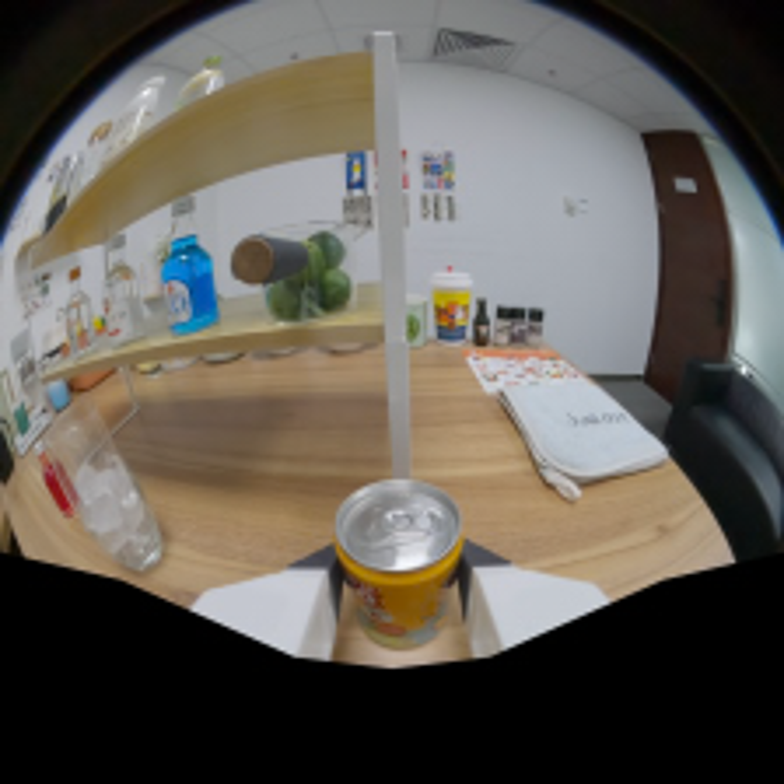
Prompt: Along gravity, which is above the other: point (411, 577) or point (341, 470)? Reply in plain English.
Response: The one that's higher is point (411, 577).

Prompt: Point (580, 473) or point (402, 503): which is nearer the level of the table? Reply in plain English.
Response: Of point (580, 473) and point (402, 503), point (580, 473) is lower.

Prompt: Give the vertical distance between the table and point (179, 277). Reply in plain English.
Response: Measured up from the table, point (179, 277) is at 8 inches.

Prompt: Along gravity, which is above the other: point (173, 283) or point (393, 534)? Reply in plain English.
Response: Of point (173, 283) and point (393, 534), point (173, 283) is higher.

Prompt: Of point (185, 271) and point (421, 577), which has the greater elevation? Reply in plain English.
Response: The one that's higher is point (185, 271).

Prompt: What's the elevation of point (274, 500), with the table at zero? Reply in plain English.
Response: Point (274, 500) is 0 inches above the table.

